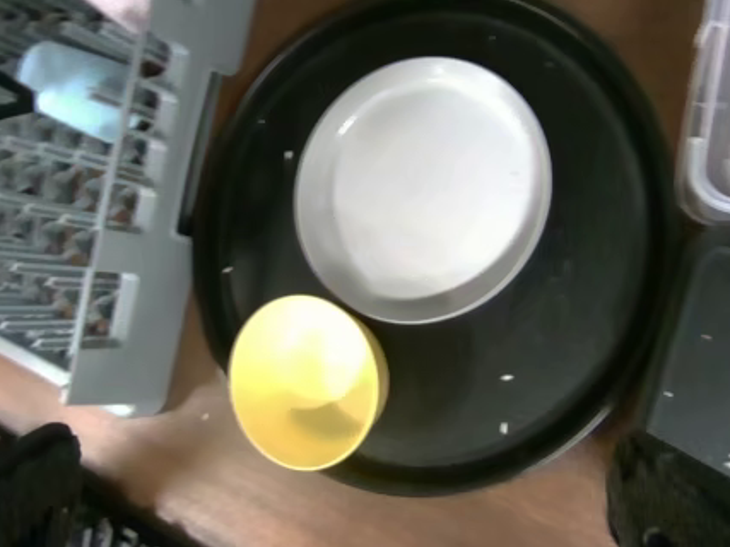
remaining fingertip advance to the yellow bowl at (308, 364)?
About 28.9 cm
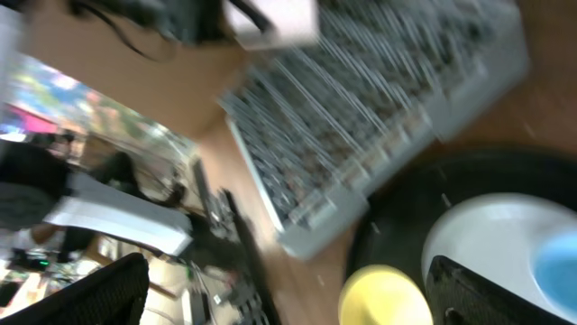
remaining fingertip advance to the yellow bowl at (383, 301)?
About 22.5 cm
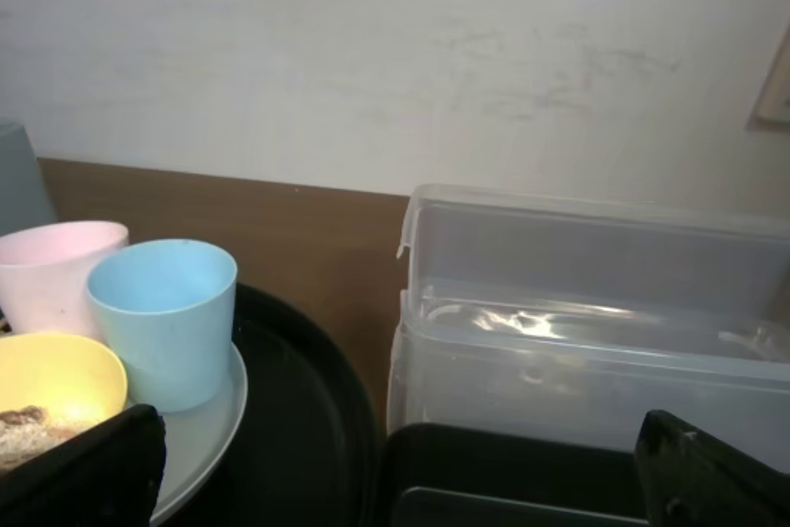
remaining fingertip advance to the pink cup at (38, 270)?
About 15.8 cm
